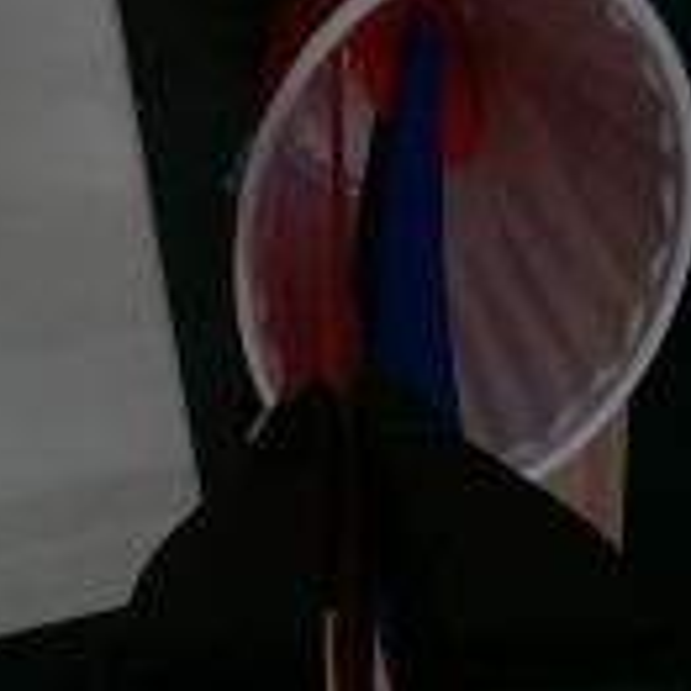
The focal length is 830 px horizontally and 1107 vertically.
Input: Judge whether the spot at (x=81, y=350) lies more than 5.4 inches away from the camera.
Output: Yes
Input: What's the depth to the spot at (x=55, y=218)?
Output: The z-distance from the camera to the spot at (x=55, y=218) is 10.9 inches.
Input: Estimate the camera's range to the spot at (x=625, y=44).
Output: Seen from the camera, the spot at (x=625, y=44) lies at a depth of 7.6 inches.
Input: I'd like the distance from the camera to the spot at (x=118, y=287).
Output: From where the picture was taken, the spot at (x=118, y=287) is about 11.5 inches away.
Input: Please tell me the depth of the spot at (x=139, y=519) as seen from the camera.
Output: The spot at (x=139, y=519) sits 13.2 inches from the camera.
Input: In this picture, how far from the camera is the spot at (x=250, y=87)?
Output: The spot at (x=250, y=87) lies at roughly 10.8 inches from the camera.
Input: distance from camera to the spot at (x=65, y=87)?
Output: The depth at the spot at (x=65, y=87) is 10.3 inches.
